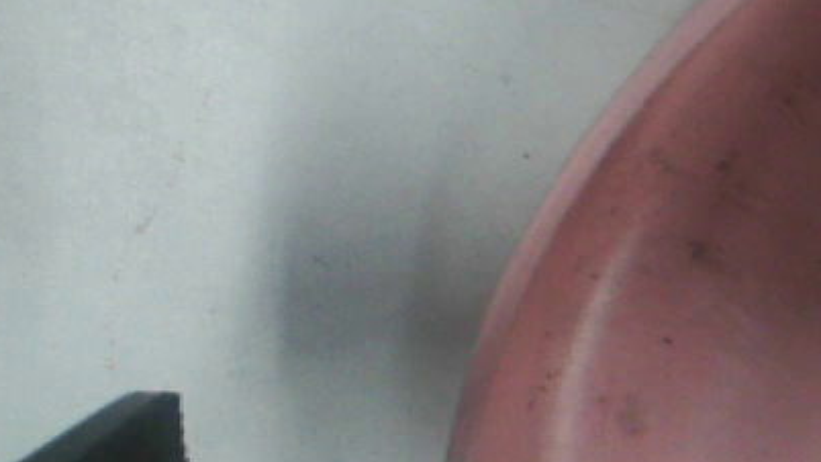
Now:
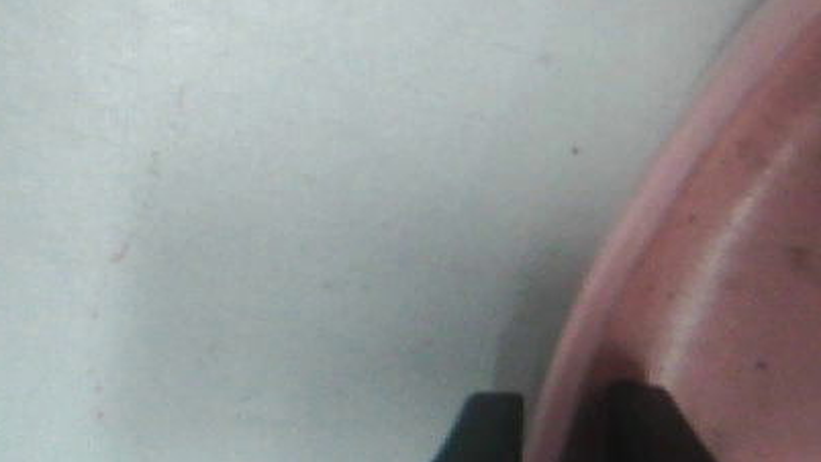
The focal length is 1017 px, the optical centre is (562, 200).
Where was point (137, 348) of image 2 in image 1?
[156, 306]
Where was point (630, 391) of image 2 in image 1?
moved
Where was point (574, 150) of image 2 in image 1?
[526, 155]
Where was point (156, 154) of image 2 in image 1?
[185, 143]
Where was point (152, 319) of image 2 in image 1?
[170, 282]
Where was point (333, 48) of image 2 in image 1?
[336, 63]
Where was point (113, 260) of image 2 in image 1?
[142, 230]
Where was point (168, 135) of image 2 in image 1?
[197, 128]
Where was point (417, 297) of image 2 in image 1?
[392, 272]
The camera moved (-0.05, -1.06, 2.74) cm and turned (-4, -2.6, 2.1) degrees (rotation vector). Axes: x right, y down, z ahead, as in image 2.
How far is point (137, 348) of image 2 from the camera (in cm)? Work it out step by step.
Match in image 1: (156, 306)
Lens distortion: small
With the camera's turn undone = (156, 306) rotated by (4, 2.6, -2.1) degrees = (213, 247)
Shift in y = 247 - 348 = -101 px
Pixels from centre = 247 - 200 = 47 px
Depth = (focal length * move down - pixels from centre * move ahead) / shift = (1017 * (-1.06) - 47 * 2.74) / (-101) = (-1078.02 - 128.78) / (-101) = -1206.8 / (-101) = 11.9 cm
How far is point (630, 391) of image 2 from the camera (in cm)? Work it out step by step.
Match in image 1: it moved, so can't triangulate
Depth by eye ~ 11.5 cm
